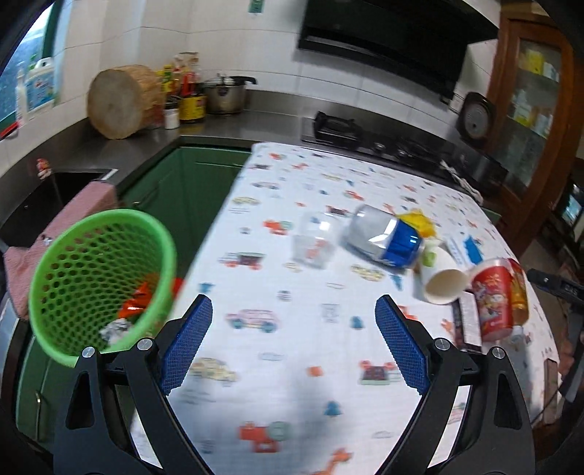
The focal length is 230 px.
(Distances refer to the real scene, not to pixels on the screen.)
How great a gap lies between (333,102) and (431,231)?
100.5 cm

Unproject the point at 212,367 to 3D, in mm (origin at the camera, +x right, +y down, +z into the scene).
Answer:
(-79, 126, 180)

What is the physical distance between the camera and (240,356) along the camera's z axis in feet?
0.641

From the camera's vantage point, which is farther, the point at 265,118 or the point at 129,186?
the point at 265,118

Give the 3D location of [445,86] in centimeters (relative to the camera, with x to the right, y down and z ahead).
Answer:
(84.2, -83.5, 82.9)

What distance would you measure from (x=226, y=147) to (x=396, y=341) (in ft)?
2.551

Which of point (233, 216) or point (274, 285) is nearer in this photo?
point (274, 285)

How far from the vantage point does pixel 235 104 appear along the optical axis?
35.72 inches

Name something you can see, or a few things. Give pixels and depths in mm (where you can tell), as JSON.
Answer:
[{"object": "clear plastic cup", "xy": [316, 241]}, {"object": "red-orange wrapper", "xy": [137, 303], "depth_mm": 356}, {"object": "green mesh basket", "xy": [95, 277]}, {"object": "white paper cup", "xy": [444, 281], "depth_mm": 258}, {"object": "crumpled grey wad", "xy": [115, 329]}, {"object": "red cup", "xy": [493, 298]}]

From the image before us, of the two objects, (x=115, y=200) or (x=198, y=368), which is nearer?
(x=198, y=368)

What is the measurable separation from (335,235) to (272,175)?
215 mm

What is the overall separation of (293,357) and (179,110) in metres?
0.948

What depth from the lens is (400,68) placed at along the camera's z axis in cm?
82.4

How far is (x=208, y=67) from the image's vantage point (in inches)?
35.54

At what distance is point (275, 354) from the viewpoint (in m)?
0.204

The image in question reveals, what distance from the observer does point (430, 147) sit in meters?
1.133

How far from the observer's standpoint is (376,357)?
212mm

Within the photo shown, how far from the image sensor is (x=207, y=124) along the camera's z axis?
2.603 ft
